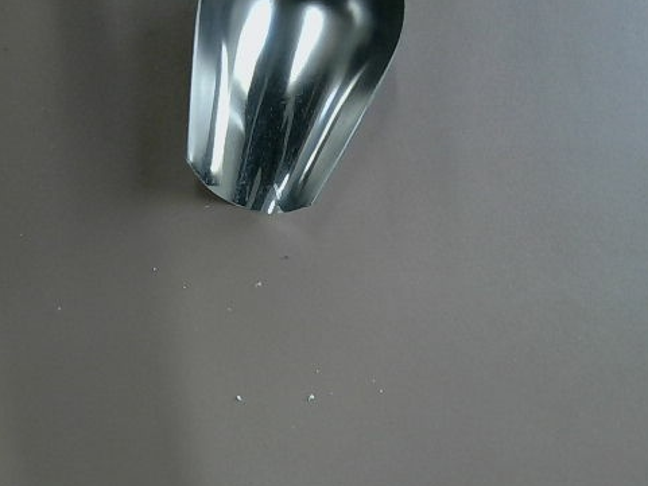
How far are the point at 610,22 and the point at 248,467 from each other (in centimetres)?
31.6

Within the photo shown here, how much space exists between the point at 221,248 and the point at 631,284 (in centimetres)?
22.9

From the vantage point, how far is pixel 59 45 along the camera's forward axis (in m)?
0.326

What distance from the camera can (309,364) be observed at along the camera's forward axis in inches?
13.37

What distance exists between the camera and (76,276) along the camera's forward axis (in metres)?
0.328

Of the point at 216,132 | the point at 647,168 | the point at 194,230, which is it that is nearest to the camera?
the point at 216,132

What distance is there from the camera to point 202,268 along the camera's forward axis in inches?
13.16

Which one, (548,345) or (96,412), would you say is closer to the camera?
(96,412)

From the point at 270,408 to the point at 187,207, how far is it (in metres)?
0.118

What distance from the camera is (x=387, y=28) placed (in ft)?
0.993

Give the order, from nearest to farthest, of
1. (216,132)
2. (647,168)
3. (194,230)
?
(216,132) → (194,230) → (647,168)

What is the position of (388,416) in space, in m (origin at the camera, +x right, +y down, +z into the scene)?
(0.036, 0.096, 0.344)

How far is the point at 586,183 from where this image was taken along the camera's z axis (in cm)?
35.2

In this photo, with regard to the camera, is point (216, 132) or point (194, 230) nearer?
point (216, 132)

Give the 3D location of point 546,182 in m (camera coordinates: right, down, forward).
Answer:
(0.123, -0.033, 0.350)

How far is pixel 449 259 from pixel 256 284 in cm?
10.7

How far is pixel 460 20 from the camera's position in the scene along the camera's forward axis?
1.133 ft

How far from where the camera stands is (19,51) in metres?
0.324

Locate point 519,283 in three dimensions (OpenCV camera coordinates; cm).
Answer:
(10.8, 2.3, 35.0)

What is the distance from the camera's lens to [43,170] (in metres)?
0.326

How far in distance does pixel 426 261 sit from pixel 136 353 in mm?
165

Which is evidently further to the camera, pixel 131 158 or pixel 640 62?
pixel 640 62

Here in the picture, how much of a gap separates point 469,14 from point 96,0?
0.654ft
